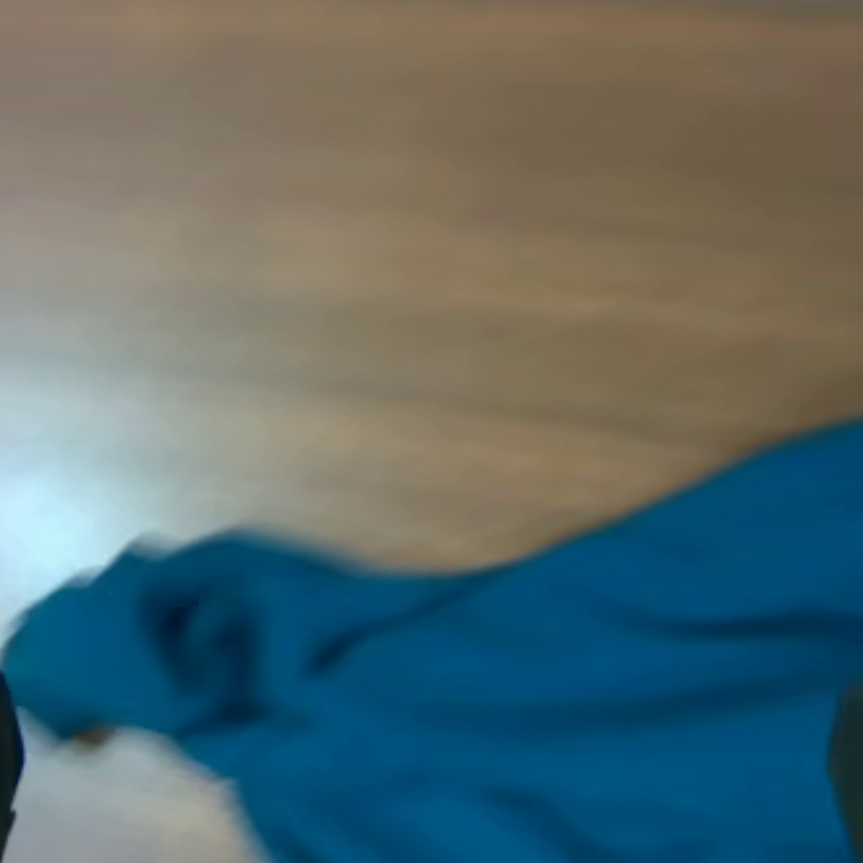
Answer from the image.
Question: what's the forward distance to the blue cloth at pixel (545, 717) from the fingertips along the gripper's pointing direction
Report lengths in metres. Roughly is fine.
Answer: 0.15

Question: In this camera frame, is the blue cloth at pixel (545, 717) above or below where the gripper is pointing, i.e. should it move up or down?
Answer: down

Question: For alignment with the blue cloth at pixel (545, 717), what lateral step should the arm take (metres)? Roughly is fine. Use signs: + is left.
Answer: -0.03

